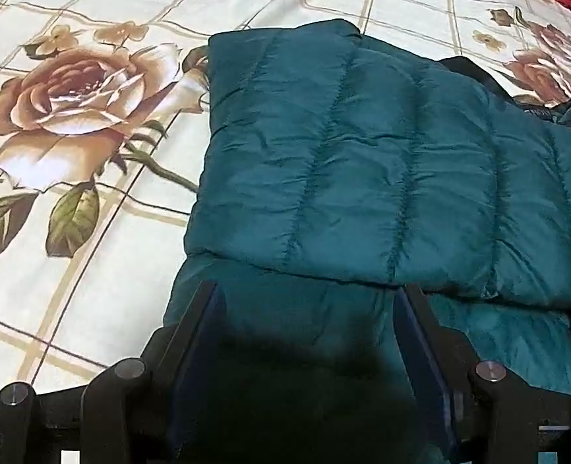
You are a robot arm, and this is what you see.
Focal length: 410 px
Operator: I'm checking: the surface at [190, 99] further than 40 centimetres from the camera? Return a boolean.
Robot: False
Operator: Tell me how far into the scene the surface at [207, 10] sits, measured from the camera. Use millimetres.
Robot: 360 millimetres.
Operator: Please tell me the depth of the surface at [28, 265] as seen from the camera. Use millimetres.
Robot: 199 millimetres.
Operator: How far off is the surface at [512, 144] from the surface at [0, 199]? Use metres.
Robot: 0.326 metres.
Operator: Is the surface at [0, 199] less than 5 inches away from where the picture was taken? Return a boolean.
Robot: False
